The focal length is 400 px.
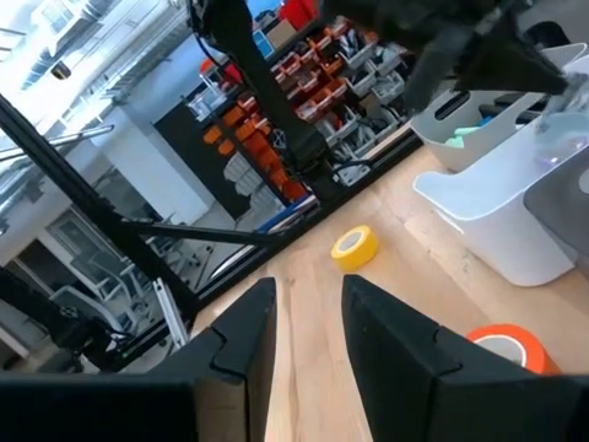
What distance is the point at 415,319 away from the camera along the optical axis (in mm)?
78

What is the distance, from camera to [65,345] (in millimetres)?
789

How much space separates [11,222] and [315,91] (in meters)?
3.89

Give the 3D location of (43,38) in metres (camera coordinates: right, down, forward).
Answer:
(-2.333, -1.694, 3.506)

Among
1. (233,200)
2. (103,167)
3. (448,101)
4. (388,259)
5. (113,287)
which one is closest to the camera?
(388,259)

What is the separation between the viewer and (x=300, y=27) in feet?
7.02

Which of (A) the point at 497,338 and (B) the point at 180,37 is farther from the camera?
(B) the point at 180,37

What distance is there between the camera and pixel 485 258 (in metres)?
0.34

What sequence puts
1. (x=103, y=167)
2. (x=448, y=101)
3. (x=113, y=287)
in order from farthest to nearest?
(x=103, y=167) > (x=113, y=287) > (x=448, y=101)

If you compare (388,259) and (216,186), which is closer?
(388,259)

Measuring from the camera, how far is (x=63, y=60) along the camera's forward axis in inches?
151.10

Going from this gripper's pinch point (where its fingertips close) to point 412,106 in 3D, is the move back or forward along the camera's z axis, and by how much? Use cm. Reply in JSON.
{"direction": "forward", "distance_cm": 19.0}

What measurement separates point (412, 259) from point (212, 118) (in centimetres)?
243.5

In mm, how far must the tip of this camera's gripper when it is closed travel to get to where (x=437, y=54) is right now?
229

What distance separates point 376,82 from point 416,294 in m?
2.01

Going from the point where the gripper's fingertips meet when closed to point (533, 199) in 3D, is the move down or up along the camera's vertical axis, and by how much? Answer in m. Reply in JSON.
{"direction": "up", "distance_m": 0.033}

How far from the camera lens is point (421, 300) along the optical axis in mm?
387

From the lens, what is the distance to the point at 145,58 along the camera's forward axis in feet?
14.14

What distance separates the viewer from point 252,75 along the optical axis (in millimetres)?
611

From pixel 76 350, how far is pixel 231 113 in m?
2.08

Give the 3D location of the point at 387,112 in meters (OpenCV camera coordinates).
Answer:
(0.526, -0.622, 2.306)

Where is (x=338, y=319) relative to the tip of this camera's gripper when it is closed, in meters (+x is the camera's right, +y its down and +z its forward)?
(0.045, 0.093, 0.342)

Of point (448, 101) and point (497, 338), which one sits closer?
point (497, 338)

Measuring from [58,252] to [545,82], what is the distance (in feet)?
15.99

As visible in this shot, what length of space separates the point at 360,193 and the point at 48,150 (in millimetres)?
568

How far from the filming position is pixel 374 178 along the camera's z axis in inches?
28.57

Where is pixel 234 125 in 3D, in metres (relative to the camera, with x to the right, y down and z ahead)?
(-0.405, -0.640, 2.651)
